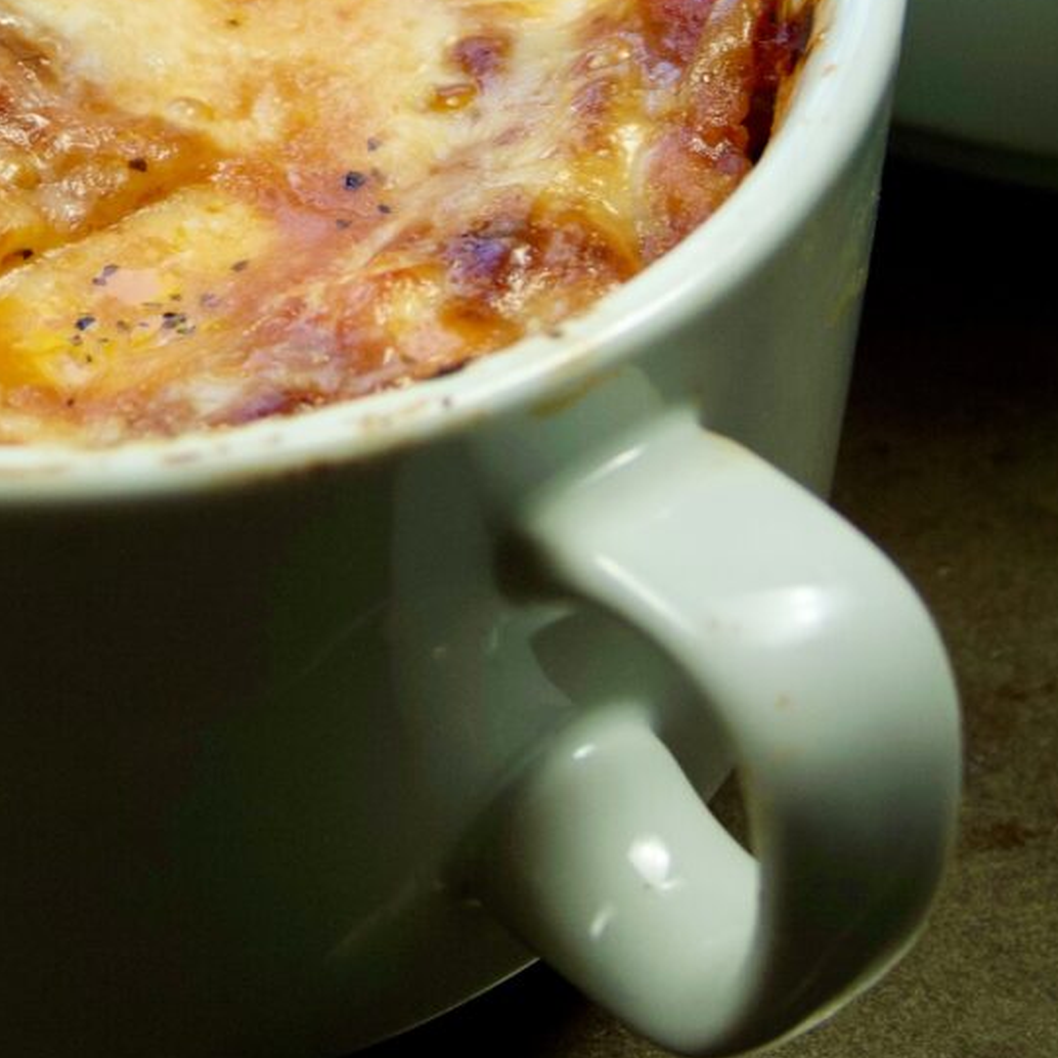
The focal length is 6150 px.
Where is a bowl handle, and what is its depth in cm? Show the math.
Location: (781, 722)
Opposite edges: (705, 427), (732, 1047)
Apparent span = sqrt((732 - 705)**2 + (1047 - 427)**2) = 621 px
Actual span ~ 3.5 cm
Depth = focal length * actual span / apparent span = 6150 * 3.5 / 621 = 34.7 cm
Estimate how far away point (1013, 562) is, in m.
0.427
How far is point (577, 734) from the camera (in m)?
0.361
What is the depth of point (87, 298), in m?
0.385
